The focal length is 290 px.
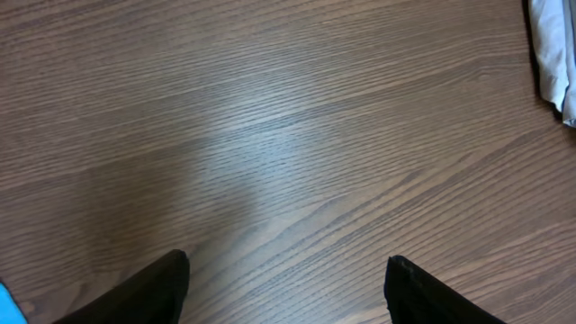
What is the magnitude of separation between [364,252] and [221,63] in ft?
0.77

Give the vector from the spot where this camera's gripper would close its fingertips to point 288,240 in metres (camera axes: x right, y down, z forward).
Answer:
(0.000, 0.042, 0.188)

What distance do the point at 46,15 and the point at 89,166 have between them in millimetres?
126

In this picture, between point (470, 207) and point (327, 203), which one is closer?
point (327, 203)

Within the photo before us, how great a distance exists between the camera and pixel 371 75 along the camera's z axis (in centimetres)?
30.3

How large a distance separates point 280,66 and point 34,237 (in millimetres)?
253

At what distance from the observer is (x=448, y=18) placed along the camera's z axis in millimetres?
326

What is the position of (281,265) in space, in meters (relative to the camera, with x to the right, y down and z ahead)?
(-0.008, 0.099, 0.282)

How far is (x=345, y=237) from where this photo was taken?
0.30m

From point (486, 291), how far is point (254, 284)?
276mm

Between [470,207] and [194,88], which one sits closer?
[194,88]

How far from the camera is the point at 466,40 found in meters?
0.33

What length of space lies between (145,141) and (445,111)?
1.022 ft

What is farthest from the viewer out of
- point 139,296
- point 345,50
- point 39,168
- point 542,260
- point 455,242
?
point 542,260

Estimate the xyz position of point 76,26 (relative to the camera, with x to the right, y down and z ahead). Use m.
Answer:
(-0.176, -0.113, 0.239)

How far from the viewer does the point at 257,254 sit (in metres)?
0.28

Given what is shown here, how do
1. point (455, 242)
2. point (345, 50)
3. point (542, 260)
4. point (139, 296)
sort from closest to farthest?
point (139, 296), point (345, 50), point (455, 242), point (542, 260)

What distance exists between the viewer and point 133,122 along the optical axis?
250 mm

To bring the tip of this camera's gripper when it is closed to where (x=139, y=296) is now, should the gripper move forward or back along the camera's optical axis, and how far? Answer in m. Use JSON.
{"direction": "back", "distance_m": 0.030}

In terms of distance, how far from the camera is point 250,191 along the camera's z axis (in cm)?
27.4

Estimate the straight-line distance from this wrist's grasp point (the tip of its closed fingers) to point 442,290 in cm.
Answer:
4.6

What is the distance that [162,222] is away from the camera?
0.839 ft

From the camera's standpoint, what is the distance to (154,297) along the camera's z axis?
0.236 ft

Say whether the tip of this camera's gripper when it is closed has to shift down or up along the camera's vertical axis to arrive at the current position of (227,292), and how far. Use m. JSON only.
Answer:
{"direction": "down", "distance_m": 0.086}

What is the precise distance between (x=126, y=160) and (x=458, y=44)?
1.201 ft

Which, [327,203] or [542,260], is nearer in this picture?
[327,203]

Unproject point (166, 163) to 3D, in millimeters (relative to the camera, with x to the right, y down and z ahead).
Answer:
(-108, 0, 256)
